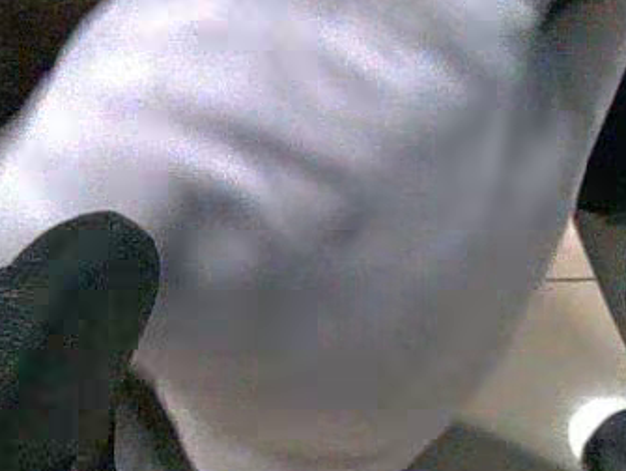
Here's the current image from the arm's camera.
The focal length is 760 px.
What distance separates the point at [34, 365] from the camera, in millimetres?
69 millimetres.
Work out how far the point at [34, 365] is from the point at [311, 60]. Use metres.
0.13 metres.
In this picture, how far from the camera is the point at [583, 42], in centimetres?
20 centimetres.
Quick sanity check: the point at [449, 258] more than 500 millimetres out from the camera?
No.
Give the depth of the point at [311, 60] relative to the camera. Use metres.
0.18 metres.
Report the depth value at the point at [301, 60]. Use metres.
0.18 metres.
